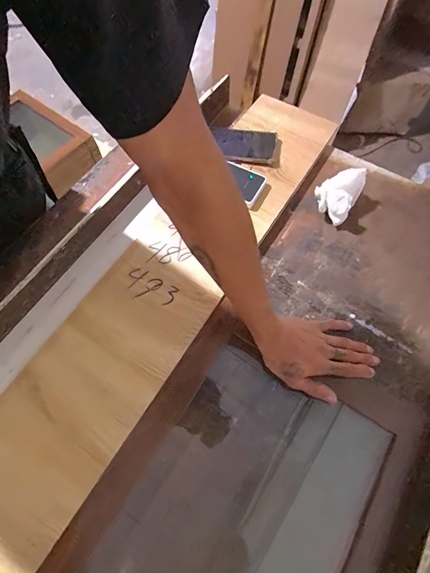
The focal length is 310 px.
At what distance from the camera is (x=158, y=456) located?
0.448 metres

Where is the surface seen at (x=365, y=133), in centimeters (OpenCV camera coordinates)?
(64.7, -65.5, 131.2)

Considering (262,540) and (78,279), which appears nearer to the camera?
(262,540)

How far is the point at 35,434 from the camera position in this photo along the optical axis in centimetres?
40.8

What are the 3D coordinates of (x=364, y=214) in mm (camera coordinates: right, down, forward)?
(273, -131, 559)

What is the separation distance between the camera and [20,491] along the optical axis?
383 mm

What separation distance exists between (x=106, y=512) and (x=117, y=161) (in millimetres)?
589

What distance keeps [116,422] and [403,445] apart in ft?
1.232

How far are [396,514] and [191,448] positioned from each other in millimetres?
269

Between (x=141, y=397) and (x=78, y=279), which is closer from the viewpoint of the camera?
(x=141, y=397)

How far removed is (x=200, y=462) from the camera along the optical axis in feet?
1.457

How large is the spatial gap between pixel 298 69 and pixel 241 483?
4.499 ft

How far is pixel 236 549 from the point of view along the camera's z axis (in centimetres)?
40.1

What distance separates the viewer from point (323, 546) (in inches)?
15.27

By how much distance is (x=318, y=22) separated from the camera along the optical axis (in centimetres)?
109.0

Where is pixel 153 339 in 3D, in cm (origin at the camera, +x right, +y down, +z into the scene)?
(-9.2, 7.9, 45.9)

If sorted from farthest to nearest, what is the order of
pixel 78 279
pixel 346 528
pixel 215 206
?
pixel 78 279
pixel 346 528
pixel 215 206

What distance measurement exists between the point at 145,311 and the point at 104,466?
21.2cm

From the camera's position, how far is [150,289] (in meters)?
0.486

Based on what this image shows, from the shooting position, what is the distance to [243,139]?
0.551 meters

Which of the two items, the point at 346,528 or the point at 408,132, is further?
the point at 408,132

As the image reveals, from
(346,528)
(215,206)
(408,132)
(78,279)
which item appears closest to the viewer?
(215,206)

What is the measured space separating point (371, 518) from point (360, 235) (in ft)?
1.318
